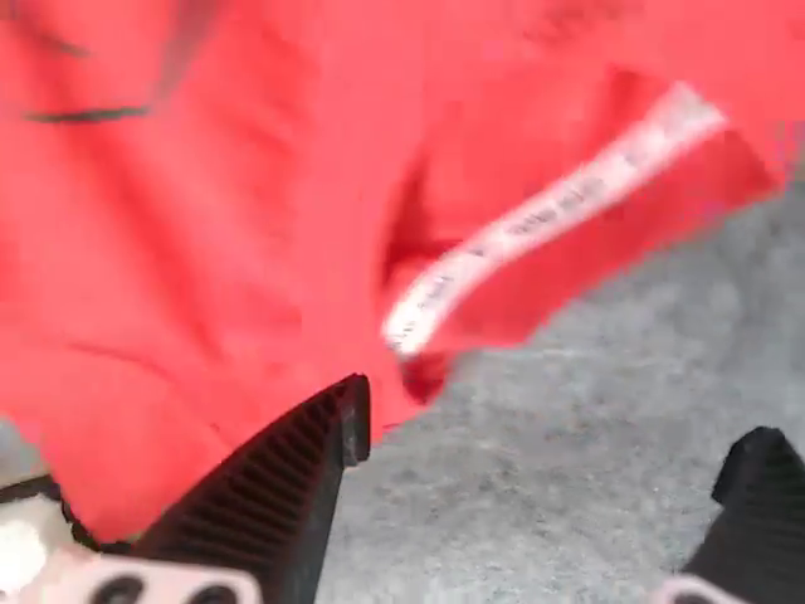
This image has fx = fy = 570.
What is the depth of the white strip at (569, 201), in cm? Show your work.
Physical size: about 10.4 cm
Opposite edges: (385, 338), (705, 102)
Size in pixels = sqrt((705 - 385)^2 + (338 - 102)^2) = 398 px
Distance from the camera = focal length * physical size / size in pixels = 570 * 10.4 / 398 = 14.9 cm
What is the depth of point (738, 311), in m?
0.158
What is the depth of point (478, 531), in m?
0.223
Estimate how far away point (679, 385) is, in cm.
17.4
